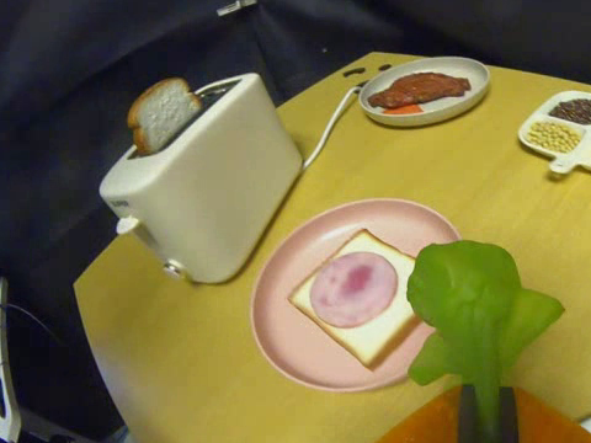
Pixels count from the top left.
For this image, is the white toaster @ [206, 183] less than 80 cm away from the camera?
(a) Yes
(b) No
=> a
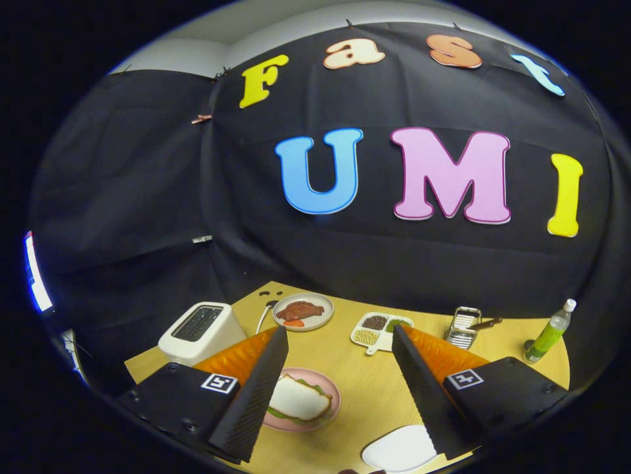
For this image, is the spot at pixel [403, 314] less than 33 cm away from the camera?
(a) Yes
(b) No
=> b
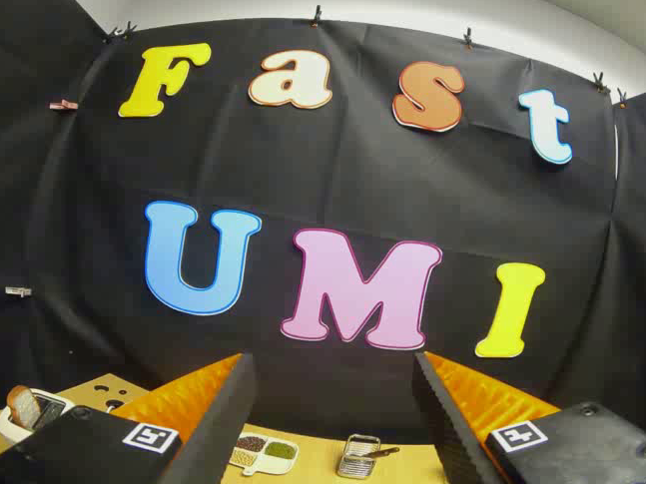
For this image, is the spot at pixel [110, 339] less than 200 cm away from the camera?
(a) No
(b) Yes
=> b
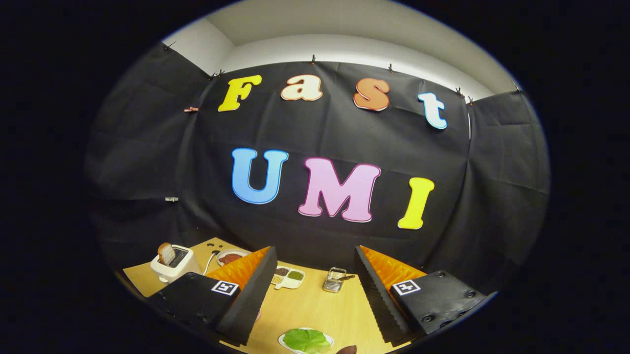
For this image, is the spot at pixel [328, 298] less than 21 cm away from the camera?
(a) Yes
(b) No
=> b
